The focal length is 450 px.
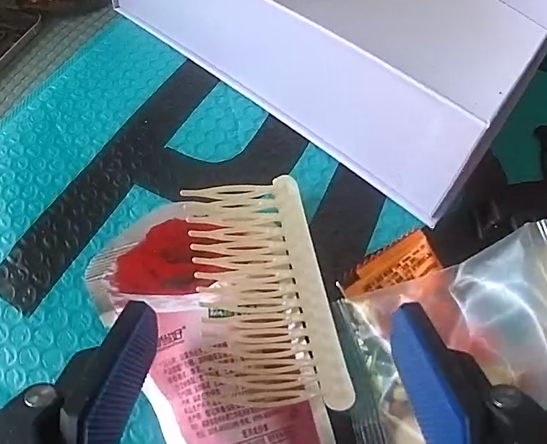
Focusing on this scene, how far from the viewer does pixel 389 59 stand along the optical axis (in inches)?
8.99

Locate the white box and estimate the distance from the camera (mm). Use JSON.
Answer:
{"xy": [355, 10], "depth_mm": 250}

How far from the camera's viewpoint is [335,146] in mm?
190

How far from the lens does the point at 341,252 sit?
169 millimetres

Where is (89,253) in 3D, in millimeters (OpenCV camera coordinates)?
(-69, 13, 158)

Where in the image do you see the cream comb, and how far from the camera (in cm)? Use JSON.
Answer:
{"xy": [265, 292], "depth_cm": 13.8}

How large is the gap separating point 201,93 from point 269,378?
5.54 inches

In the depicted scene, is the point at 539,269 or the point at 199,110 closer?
the point at 539,269

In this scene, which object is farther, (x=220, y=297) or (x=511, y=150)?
(x=511, y=150)

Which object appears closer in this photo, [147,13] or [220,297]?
[220,297]

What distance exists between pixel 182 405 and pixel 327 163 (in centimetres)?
11.8

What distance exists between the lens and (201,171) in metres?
0.18

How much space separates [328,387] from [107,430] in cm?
6.9

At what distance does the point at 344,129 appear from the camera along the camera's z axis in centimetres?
17.8

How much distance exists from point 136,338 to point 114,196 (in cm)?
8.7

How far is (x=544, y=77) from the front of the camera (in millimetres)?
240

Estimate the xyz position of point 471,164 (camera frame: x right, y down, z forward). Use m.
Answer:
(0.075, -0.021, 0.155)

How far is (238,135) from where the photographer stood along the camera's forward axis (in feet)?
0.64

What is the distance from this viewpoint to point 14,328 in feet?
0.44
